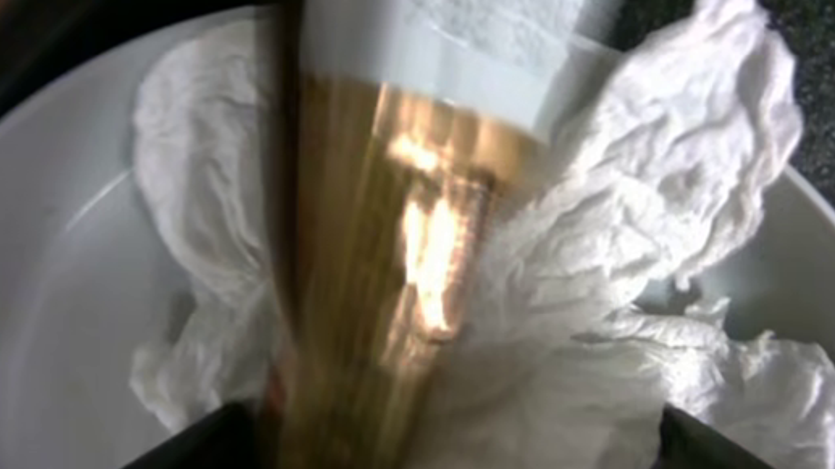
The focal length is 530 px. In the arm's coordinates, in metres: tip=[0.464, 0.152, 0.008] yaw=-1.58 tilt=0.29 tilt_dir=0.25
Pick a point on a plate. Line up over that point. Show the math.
Plate: pixel (63, 283)
Where the gripper would land: (448, 434)
Offset right in the image ≈ -0.072 m
Offset up in the image ≈ 0.025 m
Image right, in the arm's axes = (cos(yaw), sin(yaw)) = (cos(-1.58), sin(-1.58)) = (-0.009, -1.000)
Image up, in the arm's axes = (-sin(yaw), cos(yaw)) = (1.000, -0.009)
Move = offset right · image right + offset up · image up = -0.072 · (-0.009, -1.000) + 0.025 · (1.000, -0.009) = (0.026, 0.072) m
Goal = tip + move = (0.464, 0.152) + (0.026, 0.072) = (0.490, 0.224) m
Length of the move = √(0.026² + 0.072²) = 0.077 m
Lined up already (within 0.02 m)? 0.077 ≥ 0.02, so no
